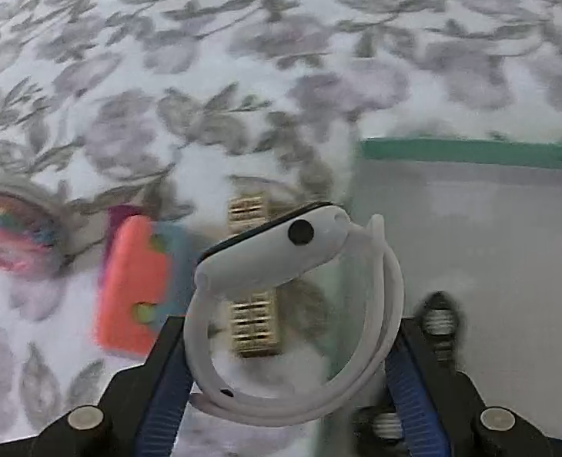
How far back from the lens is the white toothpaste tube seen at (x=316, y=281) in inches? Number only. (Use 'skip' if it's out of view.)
skip
Say the depth of pixel (x=292, y=173). Use inches. Number only.
10.4
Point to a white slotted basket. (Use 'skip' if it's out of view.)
skip
Which has more distance from the camera: pixel (x=475, y=31) or the tray seen at (x=555, y=154)? (Use 'skip' if it's out of view.)
pixel (x=475, y=31)
